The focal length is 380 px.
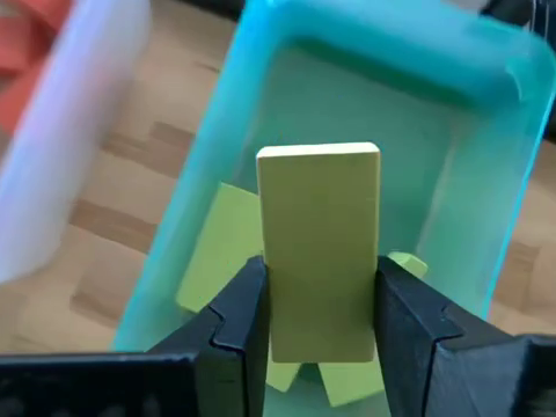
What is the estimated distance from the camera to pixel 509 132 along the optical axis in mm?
172

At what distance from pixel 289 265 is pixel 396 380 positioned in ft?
0.12

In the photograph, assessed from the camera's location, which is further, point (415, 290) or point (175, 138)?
point (175, 138)

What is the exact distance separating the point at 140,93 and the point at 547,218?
243 mm

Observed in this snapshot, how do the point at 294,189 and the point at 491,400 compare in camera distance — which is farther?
the point at 294,189

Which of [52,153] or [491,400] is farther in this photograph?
[52,153]

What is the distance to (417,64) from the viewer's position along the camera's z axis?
0.19m

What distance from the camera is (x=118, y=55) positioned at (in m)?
0.19

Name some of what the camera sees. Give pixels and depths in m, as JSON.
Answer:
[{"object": "yellow-green bar", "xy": [316, 232], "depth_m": 0.094}]

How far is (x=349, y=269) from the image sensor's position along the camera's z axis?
96mm

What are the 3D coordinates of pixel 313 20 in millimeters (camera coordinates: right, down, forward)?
(18, -94, 188)

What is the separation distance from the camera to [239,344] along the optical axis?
6.3 cm

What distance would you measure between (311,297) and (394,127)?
145mm

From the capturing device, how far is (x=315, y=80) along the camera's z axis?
21.6 cm

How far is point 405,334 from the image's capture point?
0.07 meters

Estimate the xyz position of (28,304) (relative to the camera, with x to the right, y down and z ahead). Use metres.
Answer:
(-0.136, 0.052, 0.203)

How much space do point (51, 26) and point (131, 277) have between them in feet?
0.45

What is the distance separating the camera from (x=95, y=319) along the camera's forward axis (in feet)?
0.67
